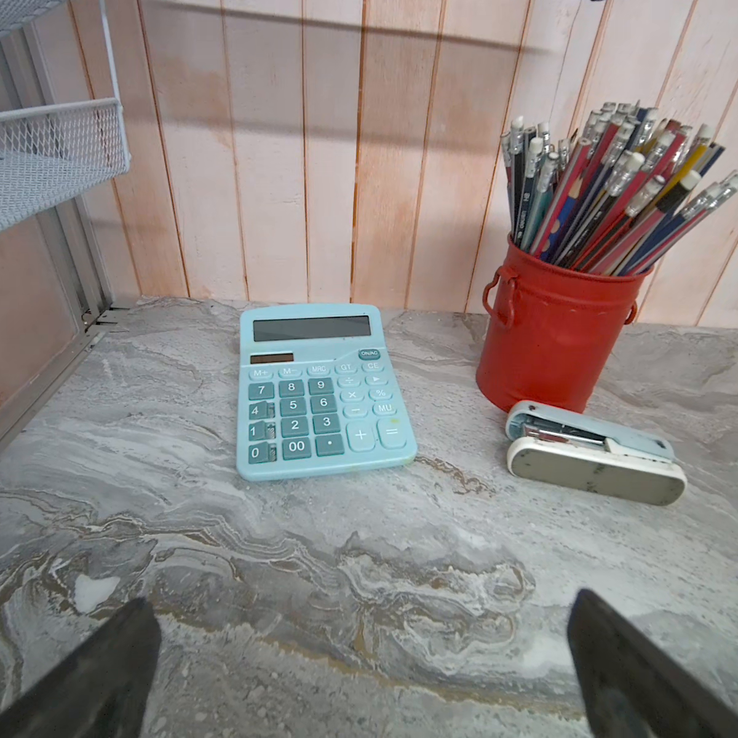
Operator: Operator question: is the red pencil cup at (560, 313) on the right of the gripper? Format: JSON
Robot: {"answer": true}
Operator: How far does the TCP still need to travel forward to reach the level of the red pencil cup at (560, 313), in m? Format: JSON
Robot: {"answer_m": 0.197}
